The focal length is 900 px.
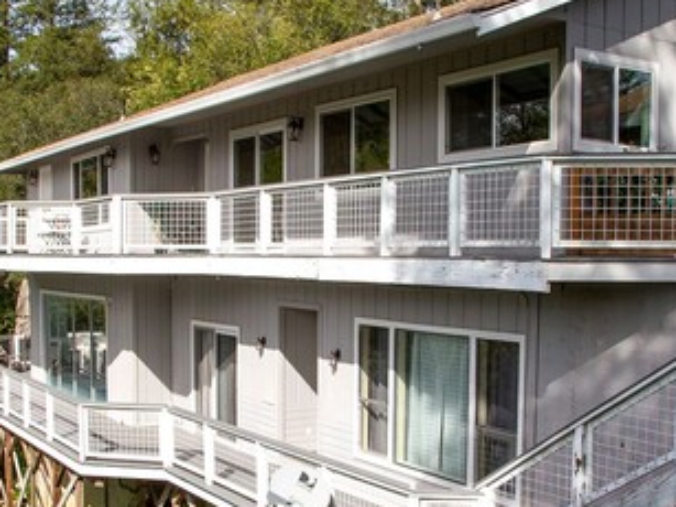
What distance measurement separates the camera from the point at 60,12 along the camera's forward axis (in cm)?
4134

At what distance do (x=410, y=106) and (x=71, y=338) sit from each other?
10122 mm

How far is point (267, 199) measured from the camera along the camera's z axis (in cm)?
1193

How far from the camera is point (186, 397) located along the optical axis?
1612 centimetres

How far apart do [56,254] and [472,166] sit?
9592mm

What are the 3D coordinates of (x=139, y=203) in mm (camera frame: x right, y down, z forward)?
(-3222, -789, 14727)

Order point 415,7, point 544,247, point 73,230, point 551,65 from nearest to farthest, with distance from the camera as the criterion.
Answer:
point 544,247 < point 551,65 < point 73,230 < point 415,7

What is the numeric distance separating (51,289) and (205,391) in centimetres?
551

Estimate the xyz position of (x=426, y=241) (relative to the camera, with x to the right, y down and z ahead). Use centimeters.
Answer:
(95, -12, 988)

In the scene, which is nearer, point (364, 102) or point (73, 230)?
point (364, 102)

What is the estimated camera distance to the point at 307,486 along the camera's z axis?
33.2 feet

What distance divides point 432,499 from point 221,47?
2675 centimetres

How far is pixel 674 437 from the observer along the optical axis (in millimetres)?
7373

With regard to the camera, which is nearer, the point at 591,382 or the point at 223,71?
the point at 591,382

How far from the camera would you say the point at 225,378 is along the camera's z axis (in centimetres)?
1535

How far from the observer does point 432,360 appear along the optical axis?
11127 mm

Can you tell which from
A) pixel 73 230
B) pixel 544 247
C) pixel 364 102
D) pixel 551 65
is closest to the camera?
pixel 544 247

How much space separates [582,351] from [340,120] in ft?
18.3

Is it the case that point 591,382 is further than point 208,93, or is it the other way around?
point 208,93

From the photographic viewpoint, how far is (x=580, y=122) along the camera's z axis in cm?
997

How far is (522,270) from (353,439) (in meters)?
4.63

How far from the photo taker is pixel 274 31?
105 ft

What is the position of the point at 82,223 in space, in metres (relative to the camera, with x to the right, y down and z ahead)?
(-4.41, -0.50, 15.59)
